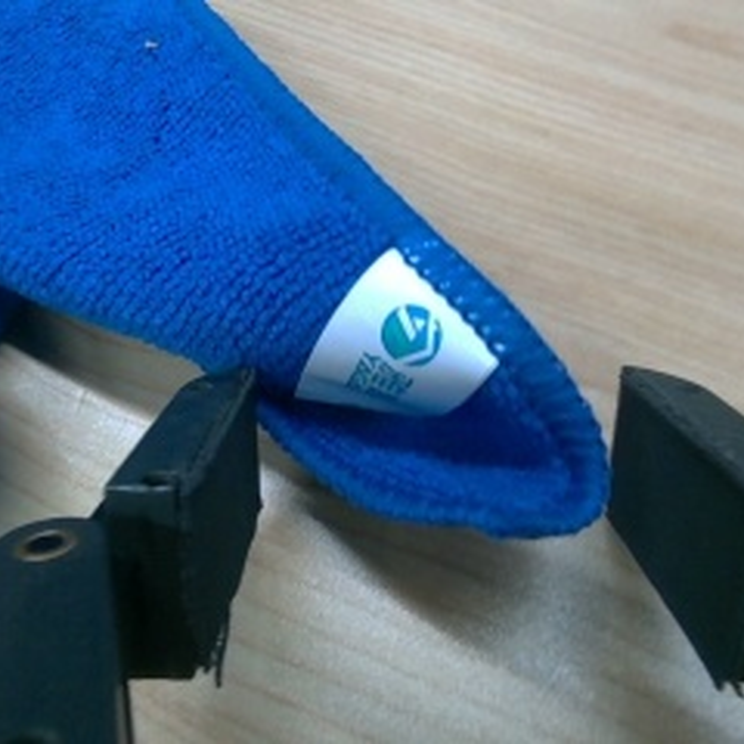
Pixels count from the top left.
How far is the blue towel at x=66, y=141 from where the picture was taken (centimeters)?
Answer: Maybe 12.5 centimeters.
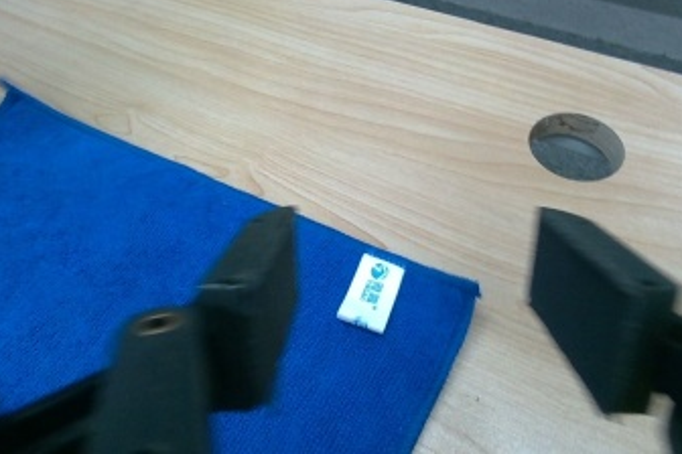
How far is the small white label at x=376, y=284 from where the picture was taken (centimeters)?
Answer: Maybe 19.5 centimeters.
